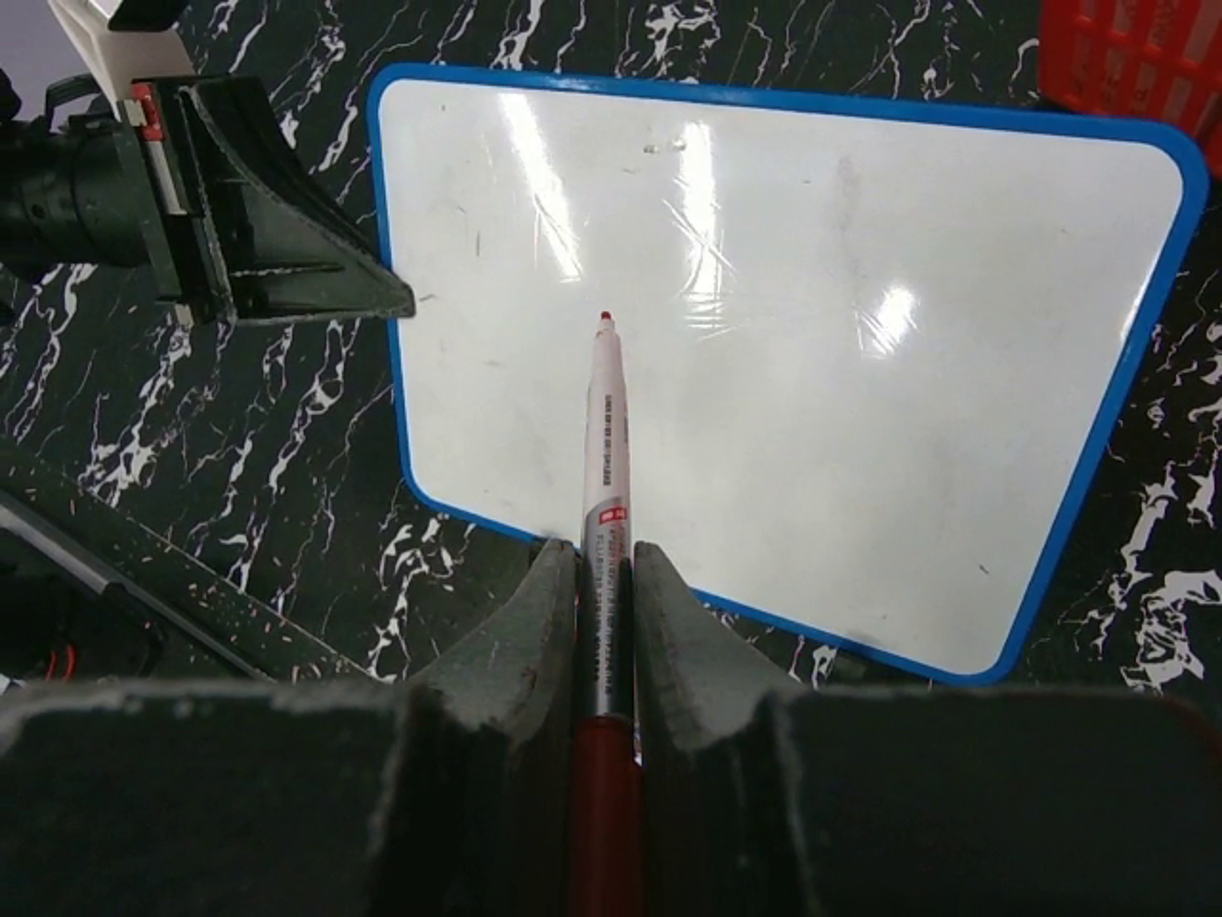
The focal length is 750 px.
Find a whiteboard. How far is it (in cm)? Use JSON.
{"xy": [884, 306], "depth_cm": 26.4}
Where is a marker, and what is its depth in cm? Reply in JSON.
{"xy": [604, 791], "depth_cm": 10.1}
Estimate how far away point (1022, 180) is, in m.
0.227
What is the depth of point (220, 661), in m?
0.455
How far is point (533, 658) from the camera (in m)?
0.088
